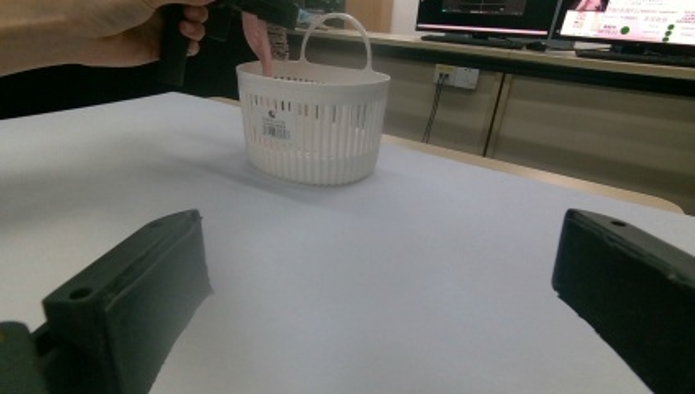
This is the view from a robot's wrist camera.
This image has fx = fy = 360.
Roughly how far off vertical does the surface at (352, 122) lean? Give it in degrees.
1
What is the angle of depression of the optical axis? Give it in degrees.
28
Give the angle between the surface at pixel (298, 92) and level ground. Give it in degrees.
87
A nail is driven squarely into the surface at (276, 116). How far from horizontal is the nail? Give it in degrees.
2
